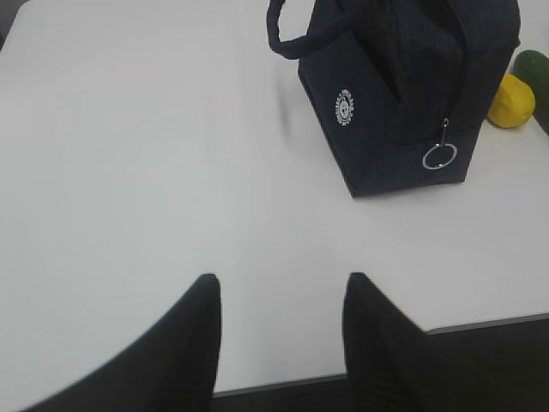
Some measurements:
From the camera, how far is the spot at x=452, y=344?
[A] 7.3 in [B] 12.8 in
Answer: [B]
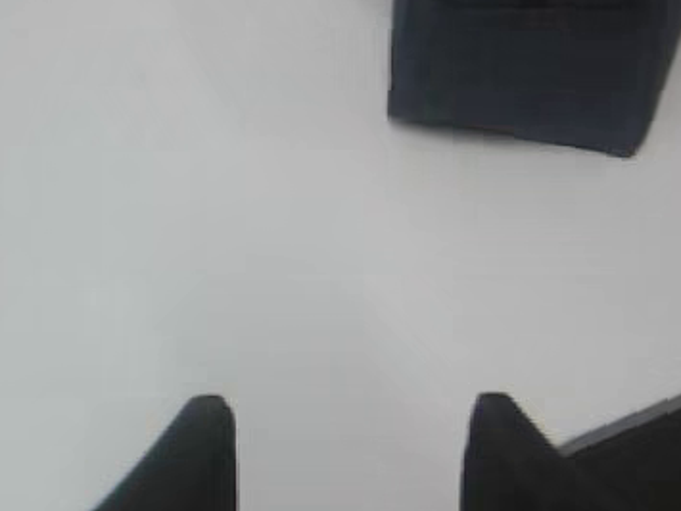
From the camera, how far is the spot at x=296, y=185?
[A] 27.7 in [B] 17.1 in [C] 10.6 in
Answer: [B]
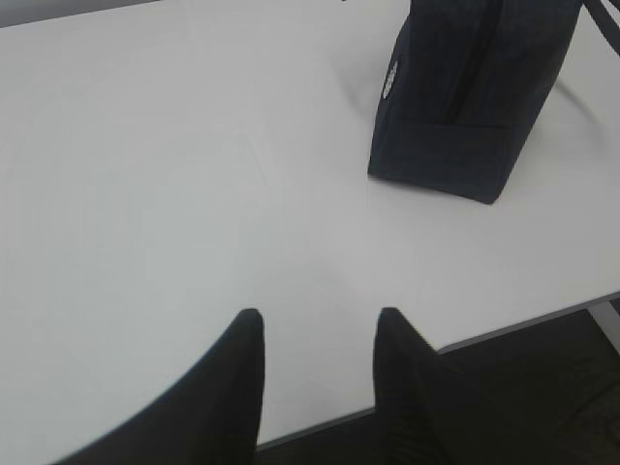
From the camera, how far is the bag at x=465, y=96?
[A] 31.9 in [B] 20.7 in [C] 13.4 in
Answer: [C]
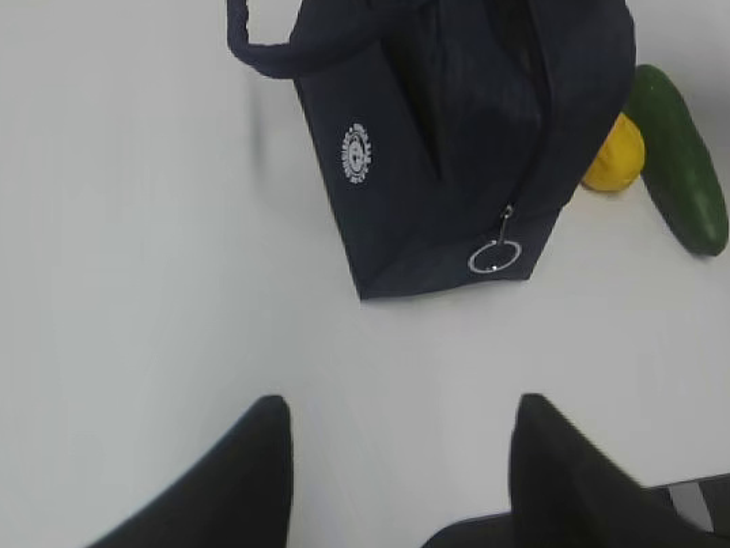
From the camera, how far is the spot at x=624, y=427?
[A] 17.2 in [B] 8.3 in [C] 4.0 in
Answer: [A]
